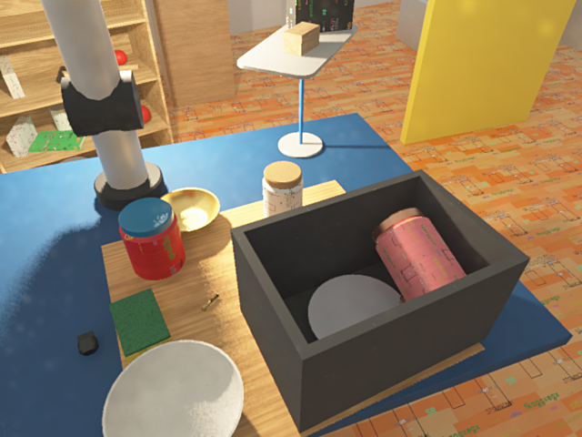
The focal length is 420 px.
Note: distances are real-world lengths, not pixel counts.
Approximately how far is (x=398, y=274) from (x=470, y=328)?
117 mm

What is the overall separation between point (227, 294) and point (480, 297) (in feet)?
1.197

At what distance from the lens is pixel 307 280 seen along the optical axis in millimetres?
655

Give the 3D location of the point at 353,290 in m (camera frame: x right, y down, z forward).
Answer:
(0.096, 0.112, 0.656)

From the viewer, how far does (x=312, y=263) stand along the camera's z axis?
633 mm

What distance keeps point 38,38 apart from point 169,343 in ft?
4.305

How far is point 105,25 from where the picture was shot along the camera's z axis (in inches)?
25.13

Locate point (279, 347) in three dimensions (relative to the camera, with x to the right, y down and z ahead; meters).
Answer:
(-0.013, 0.143, 0.471)

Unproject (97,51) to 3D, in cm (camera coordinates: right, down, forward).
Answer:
(-29.2, -25.2, 64.0)

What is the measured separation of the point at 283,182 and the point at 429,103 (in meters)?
1.582

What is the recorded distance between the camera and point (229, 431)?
1.588 feet

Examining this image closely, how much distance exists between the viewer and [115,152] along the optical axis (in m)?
0.758

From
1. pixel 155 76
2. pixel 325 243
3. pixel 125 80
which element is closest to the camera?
pixel 325 243

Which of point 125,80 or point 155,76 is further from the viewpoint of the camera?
point 155,76

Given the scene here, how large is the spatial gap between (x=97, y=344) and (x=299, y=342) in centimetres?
33.5

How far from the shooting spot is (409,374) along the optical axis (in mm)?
558

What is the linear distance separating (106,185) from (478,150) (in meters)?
1.851

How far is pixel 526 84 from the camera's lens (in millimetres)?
2165

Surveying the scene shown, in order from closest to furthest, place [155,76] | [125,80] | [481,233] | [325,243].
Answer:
[481,233]
[325,243]
[125,80]
[155,76]

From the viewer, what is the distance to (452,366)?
0.581 m

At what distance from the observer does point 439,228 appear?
611 mm
